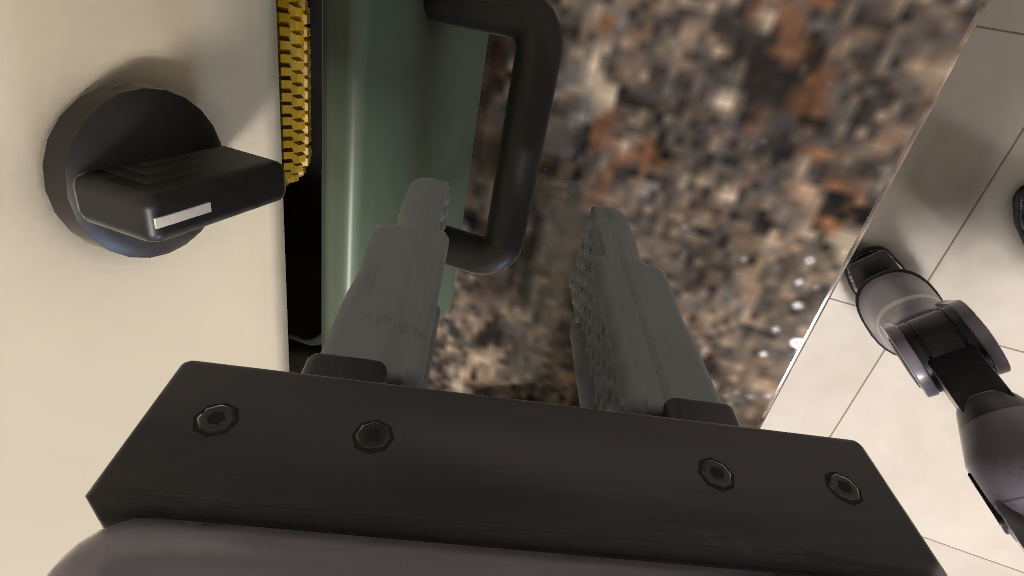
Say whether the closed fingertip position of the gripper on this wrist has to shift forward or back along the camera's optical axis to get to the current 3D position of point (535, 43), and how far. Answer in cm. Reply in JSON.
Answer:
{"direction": "forward", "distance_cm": 2.9}

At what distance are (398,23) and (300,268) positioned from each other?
0.547ft

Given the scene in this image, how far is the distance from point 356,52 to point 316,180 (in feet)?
0.559

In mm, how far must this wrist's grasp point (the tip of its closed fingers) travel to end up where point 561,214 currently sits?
171

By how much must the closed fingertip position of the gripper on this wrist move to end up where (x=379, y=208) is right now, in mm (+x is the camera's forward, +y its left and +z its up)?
(50, 53, 16)

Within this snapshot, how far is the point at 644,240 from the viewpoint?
309 millimetres

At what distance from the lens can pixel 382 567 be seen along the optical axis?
4.8 centimetres

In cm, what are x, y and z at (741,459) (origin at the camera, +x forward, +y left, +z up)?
(6.7, -3.1, -2.3)

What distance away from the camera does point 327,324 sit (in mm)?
213

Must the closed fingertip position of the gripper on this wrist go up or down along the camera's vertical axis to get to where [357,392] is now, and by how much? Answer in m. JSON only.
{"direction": "down", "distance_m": 0.029}

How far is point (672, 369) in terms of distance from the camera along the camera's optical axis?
0.094m

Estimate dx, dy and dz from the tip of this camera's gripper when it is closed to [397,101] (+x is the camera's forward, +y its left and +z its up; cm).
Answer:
(3.9, 4.4, 5.5)

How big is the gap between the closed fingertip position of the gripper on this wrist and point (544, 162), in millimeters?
168

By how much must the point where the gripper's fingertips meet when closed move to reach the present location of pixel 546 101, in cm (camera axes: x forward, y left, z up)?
(4.0, -1.3, 5.5)

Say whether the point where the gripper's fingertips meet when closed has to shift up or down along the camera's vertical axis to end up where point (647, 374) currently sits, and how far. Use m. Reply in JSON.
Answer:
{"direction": "down", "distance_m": 0.032}

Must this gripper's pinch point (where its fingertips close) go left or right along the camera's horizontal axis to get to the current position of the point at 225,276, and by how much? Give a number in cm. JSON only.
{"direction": "left", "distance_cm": 9.1}

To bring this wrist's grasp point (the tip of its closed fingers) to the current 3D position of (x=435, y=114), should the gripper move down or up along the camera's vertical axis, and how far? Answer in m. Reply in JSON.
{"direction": "up", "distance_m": 0.061}

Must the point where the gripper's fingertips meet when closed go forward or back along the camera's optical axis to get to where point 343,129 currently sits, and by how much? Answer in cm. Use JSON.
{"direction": "forward", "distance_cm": 2.2}

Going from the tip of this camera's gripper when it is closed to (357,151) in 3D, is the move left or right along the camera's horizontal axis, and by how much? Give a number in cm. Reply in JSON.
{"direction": "left", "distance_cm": 5.5}

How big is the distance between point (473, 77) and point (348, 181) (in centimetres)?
10.6
